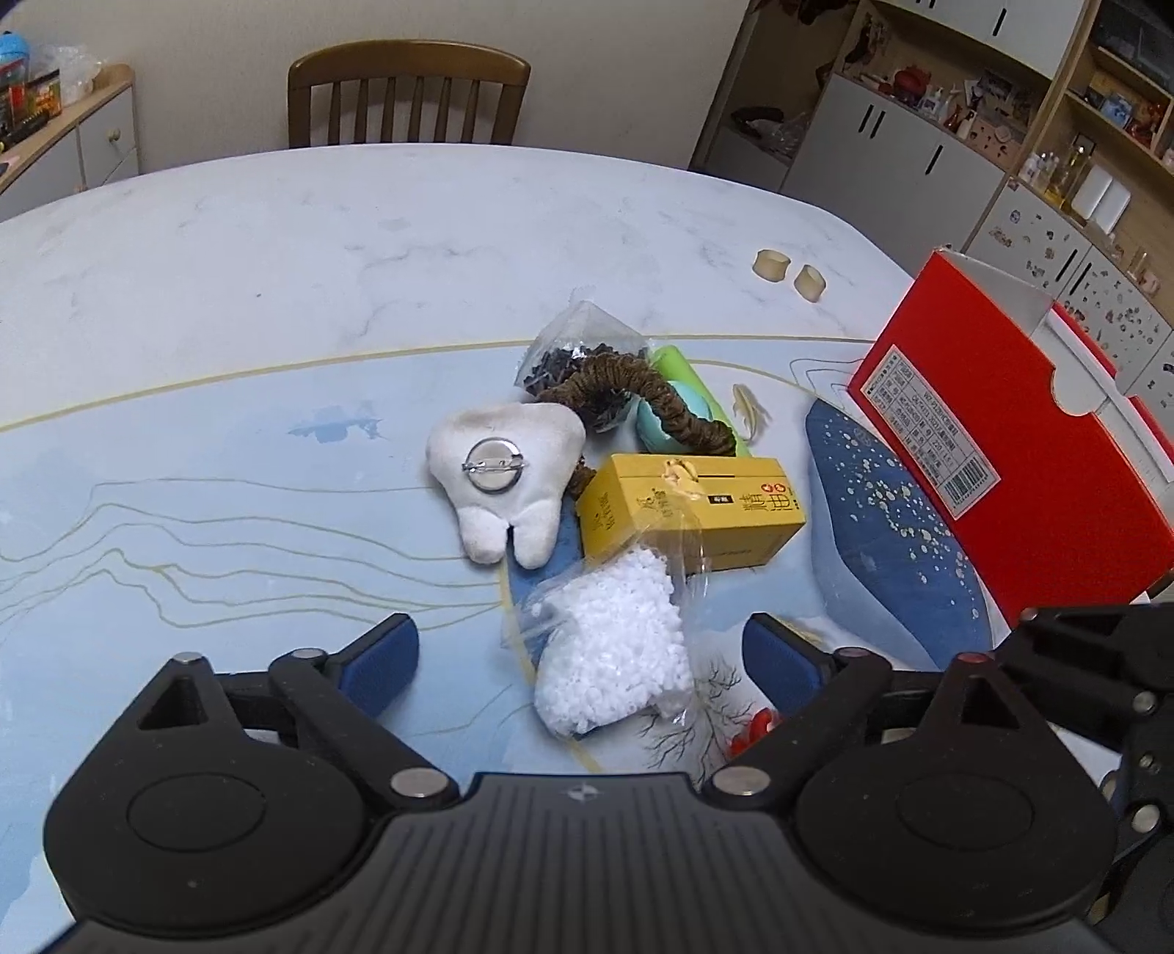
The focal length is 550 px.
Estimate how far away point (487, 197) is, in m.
0.36
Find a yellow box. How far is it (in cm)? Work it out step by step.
Pixel: (743, 505)
Edges: (576, 509), (803, 515)
Span in pixels = √((803 − 576)² + (515 − 509)²) = 227 px
Physical span ≈ 8.2 cm
Depth = focal length × physical span / span in pixels = 550 × 8.2 / 227 = 19.9 cm
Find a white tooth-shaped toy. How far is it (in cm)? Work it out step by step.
Pixel: (548, 435)
Edges: (505, 404), (505, 545)
Span in pixels = 545 − 404 = 141 px
Physical span ≈ 4.7 cm
Depth = focal length × physical span / span in pixels = 550 × 4.7 / 141 = 18.3 cm
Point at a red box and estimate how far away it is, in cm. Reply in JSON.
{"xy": [996, 402], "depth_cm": 21.8}
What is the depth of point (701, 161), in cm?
266.9
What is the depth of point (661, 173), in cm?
48.5
